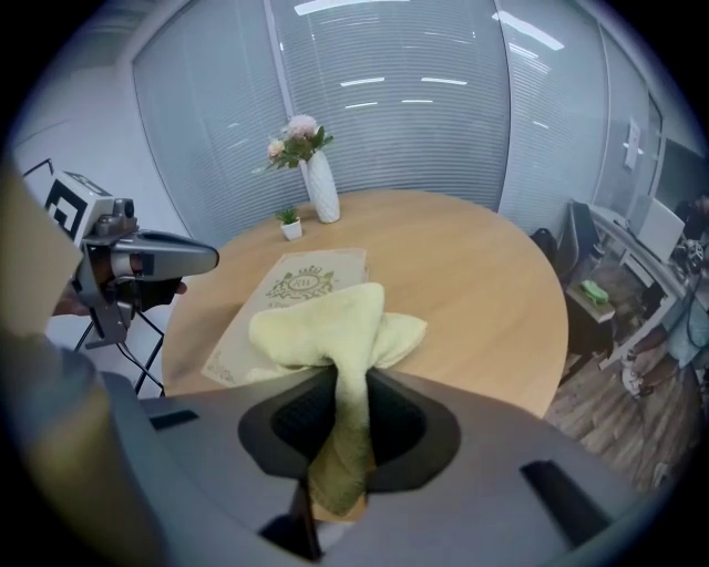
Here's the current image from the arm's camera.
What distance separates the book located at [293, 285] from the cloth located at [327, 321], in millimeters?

roughly 118 mm

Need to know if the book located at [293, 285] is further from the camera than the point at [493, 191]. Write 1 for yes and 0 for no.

0

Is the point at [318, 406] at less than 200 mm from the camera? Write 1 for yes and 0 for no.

1

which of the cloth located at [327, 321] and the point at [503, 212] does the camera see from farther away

the point at [503, 212]

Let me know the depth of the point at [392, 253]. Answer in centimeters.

roughly 30.9 cm

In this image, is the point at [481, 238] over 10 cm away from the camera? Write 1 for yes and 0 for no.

1

